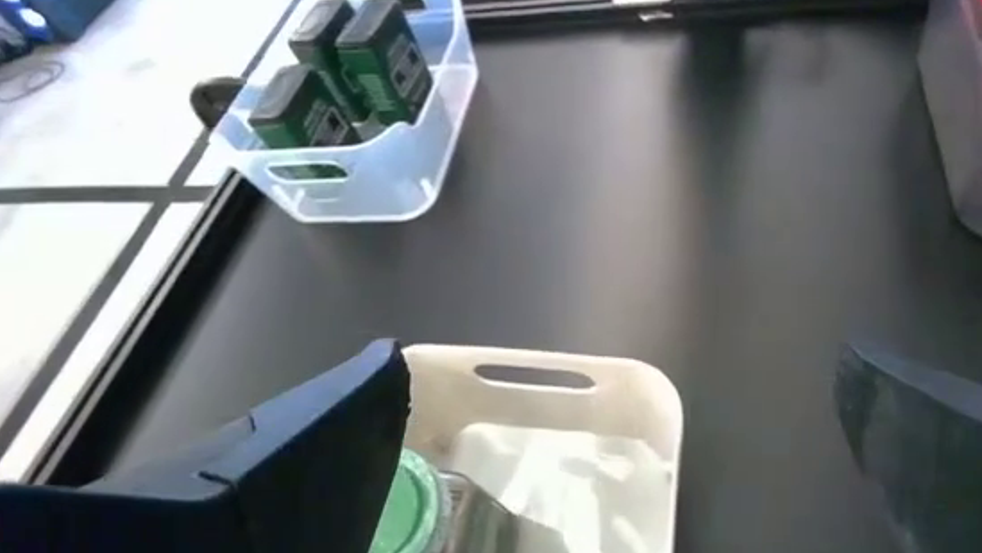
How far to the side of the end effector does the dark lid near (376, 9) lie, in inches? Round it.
6 to the left
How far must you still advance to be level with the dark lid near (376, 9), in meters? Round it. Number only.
0.38
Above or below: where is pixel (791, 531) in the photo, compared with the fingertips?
below
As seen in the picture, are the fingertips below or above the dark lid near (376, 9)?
below
